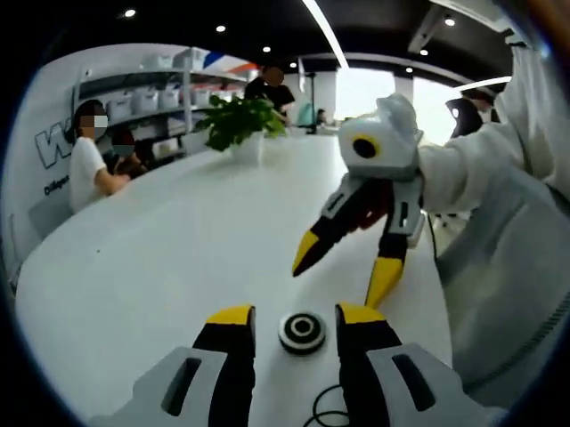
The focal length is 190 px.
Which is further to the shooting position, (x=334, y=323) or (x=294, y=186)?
(x=294, y=186)

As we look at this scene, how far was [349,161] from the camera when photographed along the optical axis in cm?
18.0

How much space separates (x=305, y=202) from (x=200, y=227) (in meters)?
0.218

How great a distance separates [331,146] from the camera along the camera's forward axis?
1089mm

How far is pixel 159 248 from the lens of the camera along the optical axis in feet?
0.859

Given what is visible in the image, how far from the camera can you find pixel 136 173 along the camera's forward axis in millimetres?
1119

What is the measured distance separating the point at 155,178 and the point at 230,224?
63.4cm

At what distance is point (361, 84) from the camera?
370.6 cm

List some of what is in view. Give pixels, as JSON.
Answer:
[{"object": "black rubber ring", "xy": [303, 332]}]

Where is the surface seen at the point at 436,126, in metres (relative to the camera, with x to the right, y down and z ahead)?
(3.645, -2.259, 3.267)

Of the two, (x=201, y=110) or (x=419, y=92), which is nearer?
(x=201, y=110)

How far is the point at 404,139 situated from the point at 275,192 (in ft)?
1.117

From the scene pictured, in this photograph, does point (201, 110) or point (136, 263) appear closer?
point (136, 263)

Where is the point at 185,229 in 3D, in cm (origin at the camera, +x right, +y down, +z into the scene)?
(-19.5, 2.4, 31.3)

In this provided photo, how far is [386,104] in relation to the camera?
0.138m

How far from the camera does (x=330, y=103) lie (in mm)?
4243

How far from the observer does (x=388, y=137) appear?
13.7 cm

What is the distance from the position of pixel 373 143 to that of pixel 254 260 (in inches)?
7.82
